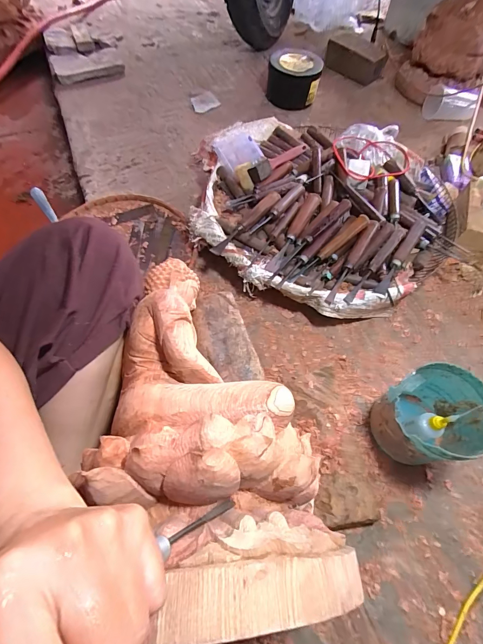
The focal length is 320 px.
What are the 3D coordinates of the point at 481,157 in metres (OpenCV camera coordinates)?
(0.574, -0.394, 0.750)

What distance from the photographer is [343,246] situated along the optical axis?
21.76 inches

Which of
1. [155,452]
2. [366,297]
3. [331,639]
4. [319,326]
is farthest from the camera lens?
[319,326]

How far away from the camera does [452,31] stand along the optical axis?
0.861 meters

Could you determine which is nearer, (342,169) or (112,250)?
(112,250)

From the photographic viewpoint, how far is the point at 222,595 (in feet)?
0.585

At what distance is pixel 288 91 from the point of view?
880 millimetres

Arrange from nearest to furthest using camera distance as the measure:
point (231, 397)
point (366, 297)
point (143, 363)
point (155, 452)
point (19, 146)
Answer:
point (155, 452)
point (231, 397)
point (143, 363)
point (366, 297)
point (19, 146)

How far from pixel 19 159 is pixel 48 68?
0.399 m

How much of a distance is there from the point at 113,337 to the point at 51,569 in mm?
245

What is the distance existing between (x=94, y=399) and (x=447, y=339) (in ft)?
1.825

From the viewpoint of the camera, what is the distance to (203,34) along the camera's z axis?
3.774ft

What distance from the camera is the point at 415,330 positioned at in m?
0.557

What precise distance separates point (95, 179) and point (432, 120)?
0.907 m

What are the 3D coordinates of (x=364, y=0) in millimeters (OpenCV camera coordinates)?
(472, -1230, 1194)

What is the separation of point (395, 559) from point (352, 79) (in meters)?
1.259

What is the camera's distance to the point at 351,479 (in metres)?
0.409

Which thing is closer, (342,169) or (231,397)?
(231,397)

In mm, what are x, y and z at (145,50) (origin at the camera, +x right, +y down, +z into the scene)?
(-339, -963, 1121)

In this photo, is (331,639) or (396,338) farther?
(396,338)

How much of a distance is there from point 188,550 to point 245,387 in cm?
13.1

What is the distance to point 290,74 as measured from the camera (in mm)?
859

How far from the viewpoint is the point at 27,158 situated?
872 mm
